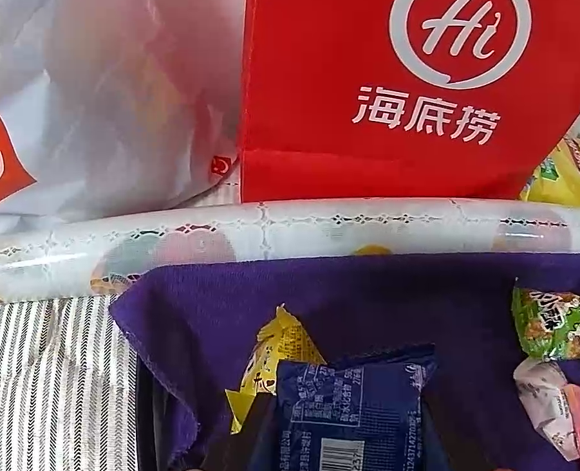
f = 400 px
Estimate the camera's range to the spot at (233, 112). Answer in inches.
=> 12.6 in
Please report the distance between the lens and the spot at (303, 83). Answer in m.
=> 0.212 m
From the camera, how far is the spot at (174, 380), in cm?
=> 16.9 cm
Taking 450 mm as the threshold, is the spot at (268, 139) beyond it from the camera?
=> no
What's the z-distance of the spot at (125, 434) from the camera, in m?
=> 0.174 m
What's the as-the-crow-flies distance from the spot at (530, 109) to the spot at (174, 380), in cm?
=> 26.5 cm
